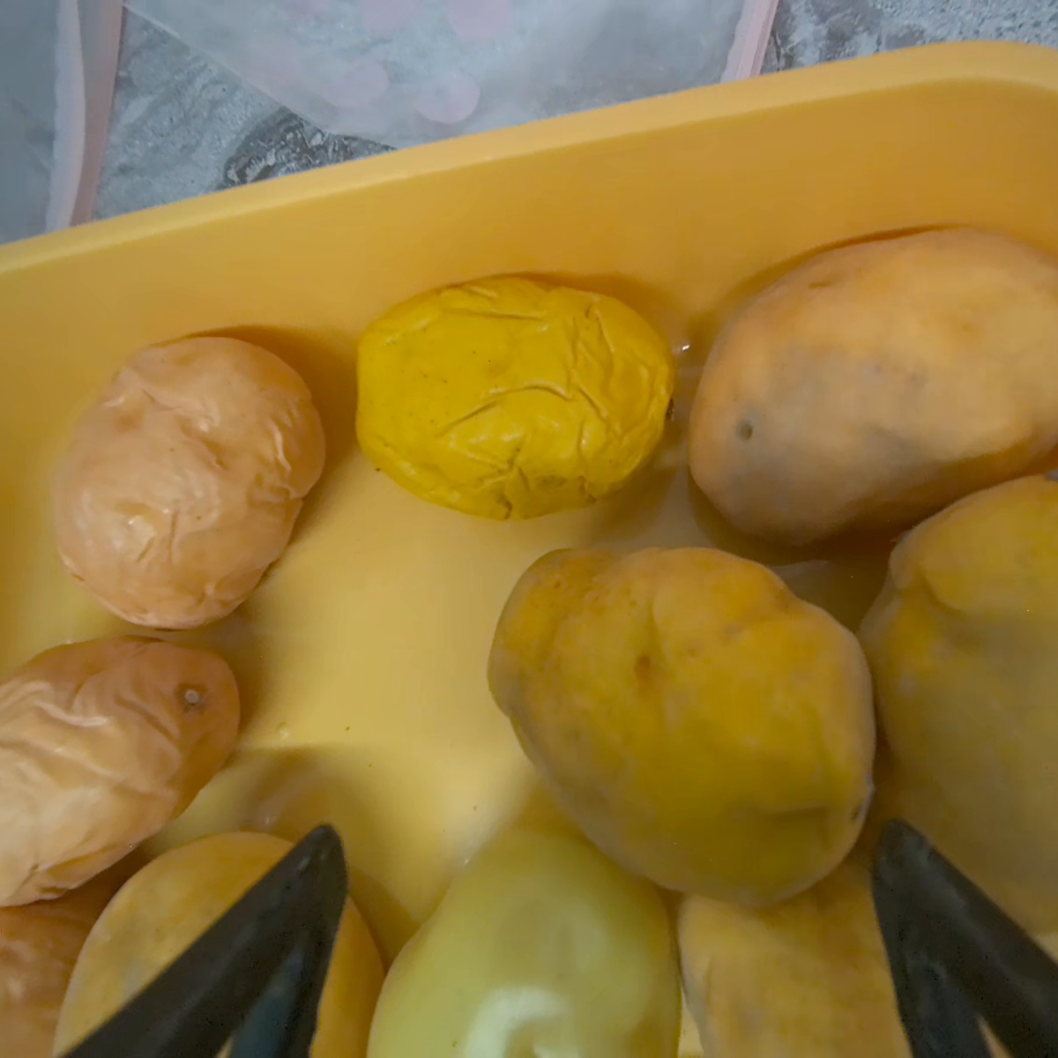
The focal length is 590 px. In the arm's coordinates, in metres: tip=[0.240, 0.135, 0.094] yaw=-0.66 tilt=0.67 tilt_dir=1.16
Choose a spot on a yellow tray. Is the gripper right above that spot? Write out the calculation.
Yellow tray: pixel (779, 185)
Where the gripper would land: (633, 827)
Offset right in the image ≈ 0.033 m
Offset up in the image ≈ 0.129 m
Image right, in the arm's axes = (cos(yaw), sin(yaw)) = (cos(-0.66), sin(-0.66)) = (0.790, -0.613)
Image up, in the arm's axes = (-sin(yaw), cos(yaw)) = (0.613, 0.790)
Move = offset right · image right + offset up · image up = 0.033 · (0.790, -0.613) + 0.129 · (0.613, 0.790) = (0.105, 0.082) m
Goal = tip + move = (0.240, 0.135) + (0.105, 0.082) = (0.345, 0.217) m
Length of the move = √(0.105² + 0.082²) = 0.133 m
Lined up (within 0.02 m)? 0.133 ≥ 0.02, so no
